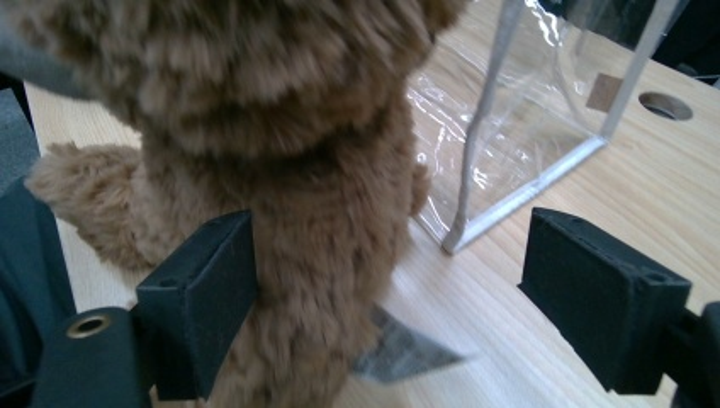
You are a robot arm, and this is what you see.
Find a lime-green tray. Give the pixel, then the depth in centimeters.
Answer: I don't see the lime-green tray anywhere in the frame.
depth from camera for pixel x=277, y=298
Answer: Approx. 12.1 centimetres
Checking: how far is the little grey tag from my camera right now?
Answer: Approx. 19.9 centimetres
